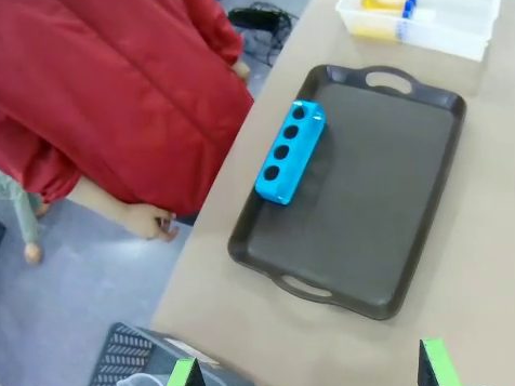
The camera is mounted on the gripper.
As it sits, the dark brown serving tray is 1.9 cm tall.
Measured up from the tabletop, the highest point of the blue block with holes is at 6.4 cm.
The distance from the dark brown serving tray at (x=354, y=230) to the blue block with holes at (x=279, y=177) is 13.9 cm.
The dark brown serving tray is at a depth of 59.1 cm.
